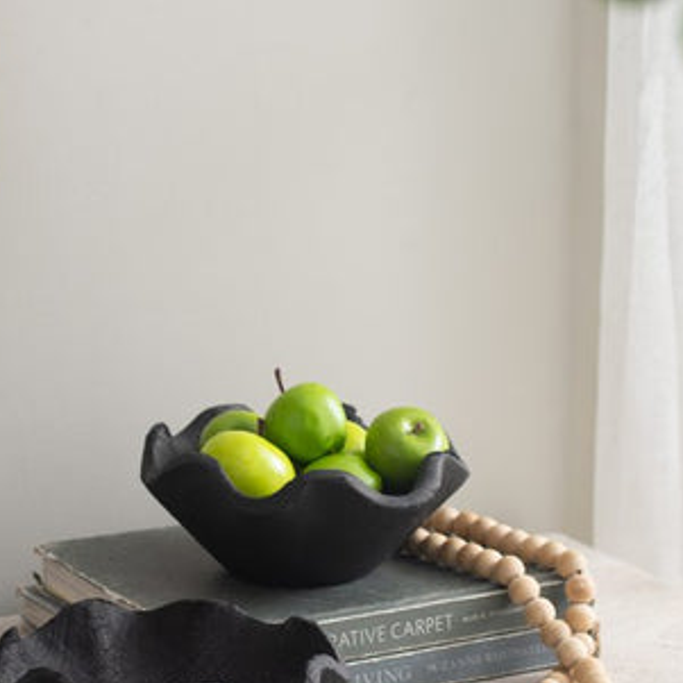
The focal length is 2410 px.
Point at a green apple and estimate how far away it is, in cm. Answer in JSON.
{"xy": [250, 461], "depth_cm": 165.6}
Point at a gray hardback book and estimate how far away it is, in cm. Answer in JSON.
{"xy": [339, 611], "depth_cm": 161.8}
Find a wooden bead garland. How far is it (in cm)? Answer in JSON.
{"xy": [554, 631], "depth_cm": 165.4}
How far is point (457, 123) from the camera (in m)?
1.973
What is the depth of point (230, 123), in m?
1.892
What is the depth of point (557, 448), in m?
2.075
